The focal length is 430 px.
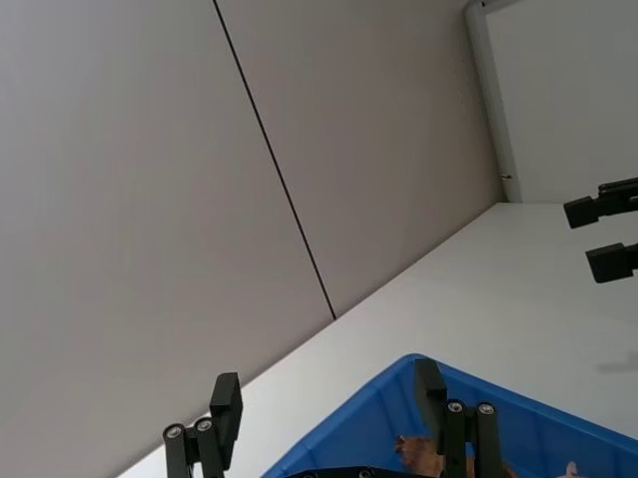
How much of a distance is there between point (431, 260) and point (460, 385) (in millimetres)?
379

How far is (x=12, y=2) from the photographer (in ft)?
1.257

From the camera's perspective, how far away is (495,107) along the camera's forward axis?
73.9 cm

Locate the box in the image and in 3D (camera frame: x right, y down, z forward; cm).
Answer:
(366, 427), at (3.8, 15.2, 34.5)

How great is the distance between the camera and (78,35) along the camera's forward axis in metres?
0.415

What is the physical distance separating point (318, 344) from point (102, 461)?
0.913ft

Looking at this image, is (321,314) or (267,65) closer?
(267,65)

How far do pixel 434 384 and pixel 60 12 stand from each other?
46.9cm

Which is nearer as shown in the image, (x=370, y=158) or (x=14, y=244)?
(x=14, y=244)

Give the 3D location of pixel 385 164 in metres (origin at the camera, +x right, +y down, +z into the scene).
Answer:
(0.102, -0.115, 0.660)

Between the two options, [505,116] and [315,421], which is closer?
[315,421]

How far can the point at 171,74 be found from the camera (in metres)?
0.470

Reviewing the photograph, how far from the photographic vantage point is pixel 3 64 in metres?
0.383

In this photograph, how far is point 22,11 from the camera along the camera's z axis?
38.8 centimetres

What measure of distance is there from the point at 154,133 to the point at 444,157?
479 millimetres

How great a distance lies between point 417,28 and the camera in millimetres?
667

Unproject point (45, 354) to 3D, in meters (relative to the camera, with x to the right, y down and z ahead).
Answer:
(-0.271, 0.115, 0.416)

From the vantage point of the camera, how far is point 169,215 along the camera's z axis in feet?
1.572
